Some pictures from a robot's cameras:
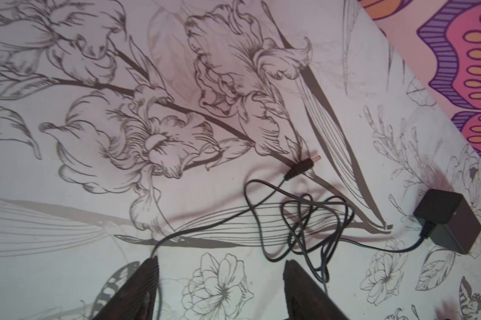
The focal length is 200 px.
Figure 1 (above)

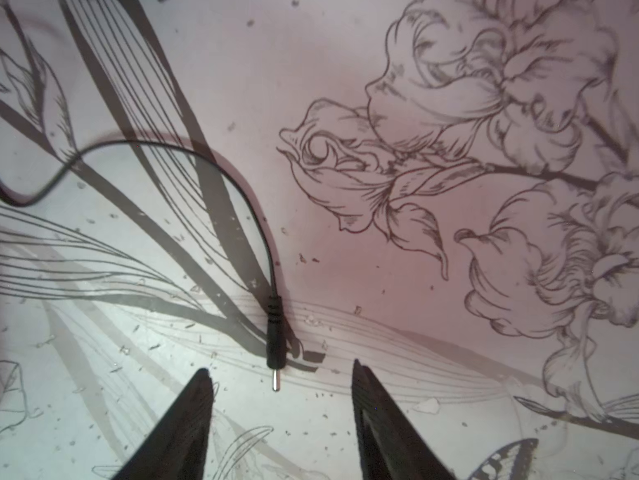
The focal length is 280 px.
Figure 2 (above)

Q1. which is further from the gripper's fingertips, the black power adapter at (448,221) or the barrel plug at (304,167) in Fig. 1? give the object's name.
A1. the black power adapter

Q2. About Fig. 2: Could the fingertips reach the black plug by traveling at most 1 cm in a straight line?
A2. no

